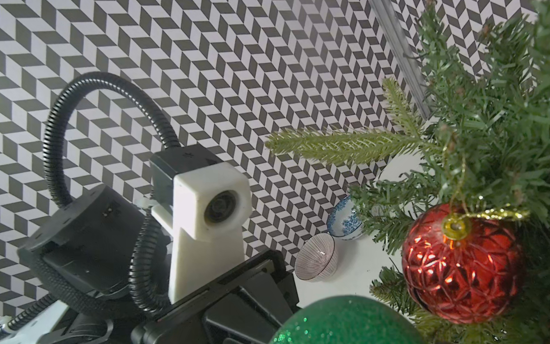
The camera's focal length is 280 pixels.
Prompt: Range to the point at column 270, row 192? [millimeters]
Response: I'd say 713 millimeters.

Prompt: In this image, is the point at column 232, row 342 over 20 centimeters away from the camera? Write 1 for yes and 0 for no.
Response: 0

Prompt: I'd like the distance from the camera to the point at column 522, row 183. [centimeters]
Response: Roughly 8.5 centimeters.

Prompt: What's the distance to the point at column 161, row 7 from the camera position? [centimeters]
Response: Depth: 56.3 centimeters.

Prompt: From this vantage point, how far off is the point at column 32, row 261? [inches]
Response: The camera is 8.2 inches from the point at column 32, row 261.

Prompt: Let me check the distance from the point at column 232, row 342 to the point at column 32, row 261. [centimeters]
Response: It's about 14.8 centimeters.

